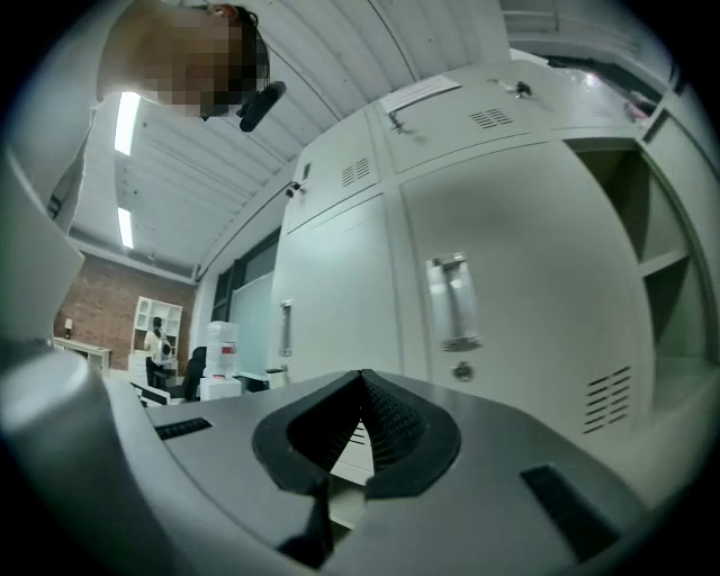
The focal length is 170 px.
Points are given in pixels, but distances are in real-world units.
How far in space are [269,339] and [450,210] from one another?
15.68 inches

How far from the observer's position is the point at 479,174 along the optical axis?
180 millimetres

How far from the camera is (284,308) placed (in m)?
0.325

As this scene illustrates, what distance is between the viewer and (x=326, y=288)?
275 mm

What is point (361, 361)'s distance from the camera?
21.1cm

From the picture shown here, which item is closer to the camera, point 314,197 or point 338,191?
point 338,191

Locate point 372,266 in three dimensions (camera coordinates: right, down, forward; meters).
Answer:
(0.018, -0.029, 0.238)

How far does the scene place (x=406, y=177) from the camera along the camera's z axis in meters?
0.245

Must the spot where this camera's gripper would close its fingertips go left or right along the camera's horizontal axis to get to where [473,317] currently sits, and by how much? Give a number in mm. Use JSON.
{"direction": "right", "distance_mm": 125}

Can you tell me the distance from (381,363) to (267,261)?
7.938 ft

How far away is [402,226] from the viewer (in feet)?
0.748

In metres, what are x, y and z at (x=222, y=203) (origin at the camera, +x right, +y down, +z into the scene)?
(-1.817, -1.102, 1.743)

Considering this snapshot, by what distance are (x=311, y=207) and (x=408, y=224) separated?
0.255 metres

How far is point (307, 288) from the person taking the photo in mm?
301

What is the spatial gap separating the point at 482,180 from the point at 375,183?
175 millimetres

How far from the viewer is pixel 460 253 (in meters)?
0.178

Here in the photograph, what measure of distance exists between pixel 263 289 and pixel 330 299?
2.010 meters

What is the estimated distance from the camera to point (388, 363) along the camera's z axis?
0.632ft

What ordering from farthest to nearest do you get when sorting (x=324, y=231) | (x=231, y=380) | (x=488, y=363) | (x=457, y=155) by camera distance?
(x=231, y=380), (x=324, y=231), (x=457, y=155), (x=488, y=363)

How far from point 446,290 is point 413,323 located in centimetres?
5.3

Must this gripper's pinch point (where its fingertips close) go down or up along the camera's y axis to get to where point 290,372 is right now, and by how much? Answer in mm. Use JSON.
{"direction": "down", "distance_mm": 103}

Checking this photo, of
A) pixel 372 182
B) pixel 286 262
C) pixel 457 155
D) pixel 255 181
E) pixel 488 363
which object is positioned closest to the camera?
pixel 488 363

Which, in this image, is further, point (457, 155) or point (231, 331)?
point (231, 331)

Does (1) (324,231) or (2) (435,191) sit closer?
(2) (435,191)

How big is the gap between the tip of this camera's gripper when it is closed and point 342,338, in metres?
0.132

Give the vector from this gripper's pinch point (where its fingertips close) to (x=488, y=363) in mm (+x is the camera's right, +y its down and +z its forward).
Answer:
(136, 24, 31)

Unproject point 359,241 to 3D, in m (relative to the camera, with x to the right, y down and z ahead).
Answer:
(-0.001, -0.071, 0.262)
